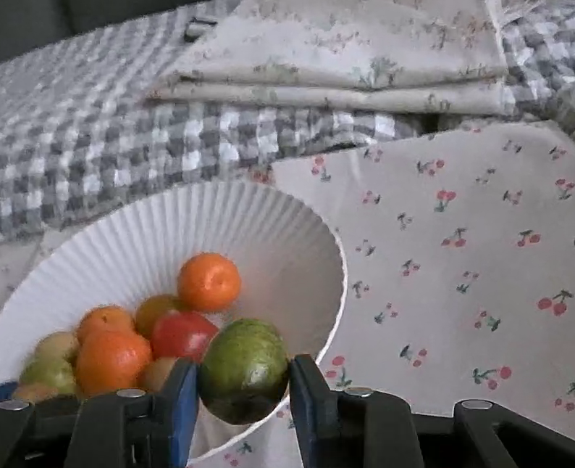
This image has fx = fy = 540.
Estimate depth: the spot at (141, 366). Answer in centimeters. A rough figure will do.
About 25 cm
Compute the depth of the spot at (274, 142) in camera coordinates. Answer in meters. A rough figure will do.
About 0.41 m
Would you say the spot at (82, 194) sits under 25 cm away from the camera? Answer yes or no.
No
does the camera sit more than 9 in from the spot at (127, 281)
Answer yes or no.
Yes
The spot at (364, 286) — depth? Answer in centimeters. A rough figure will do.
About 31 cm
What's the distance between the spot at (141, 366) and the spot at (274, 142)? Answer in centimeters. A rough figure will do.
About 22 cm
